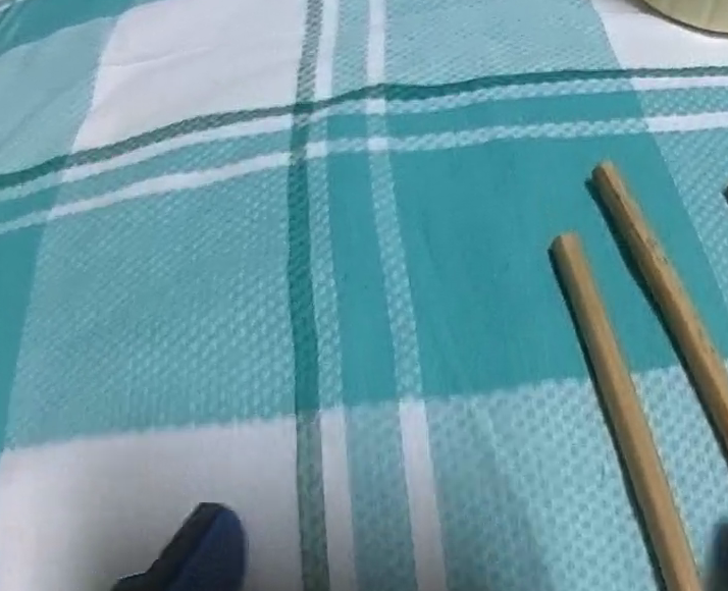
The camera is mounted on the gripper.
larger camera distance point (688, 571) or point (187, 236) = Point (187, 236)
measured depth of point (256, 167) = 7 in
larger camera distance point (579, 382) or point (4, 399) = Point (4, 399)
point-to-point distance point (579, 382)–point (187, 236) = 4 in
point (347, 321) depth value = 5 in
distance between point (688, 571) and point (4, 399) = 6 in
